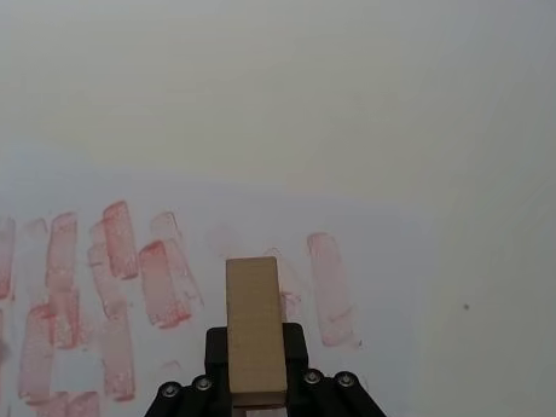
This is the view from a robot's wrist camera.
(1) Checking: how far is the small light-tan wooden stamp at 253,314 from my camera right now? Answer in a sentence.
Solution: The small light-tan wooden stamp at 253,314 lies at roughly 156 millimeters from the camera.
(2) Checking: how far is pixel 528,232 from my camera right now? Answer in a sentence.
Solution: Pixel 528,232 lies at roughly 215 millimeters from the camera.
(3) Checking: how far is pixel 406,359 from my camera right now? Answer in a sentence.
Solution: Pixel 406,359 lies at roughly 188 millimeters from the camera.
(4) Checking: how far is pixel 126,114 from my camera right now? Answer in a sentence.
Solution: Pixel 126,114 lies at roughly 263 millimeters from the camera.
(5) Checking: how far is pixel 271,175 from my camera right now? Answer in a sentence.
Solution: Pixel 271,175 lies at roughly 237 millimeters from the camera.
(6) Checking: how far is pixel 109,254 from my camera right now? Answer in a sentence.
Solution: Pixel 109,254 lies at roughly 216 millimeters from the camera.
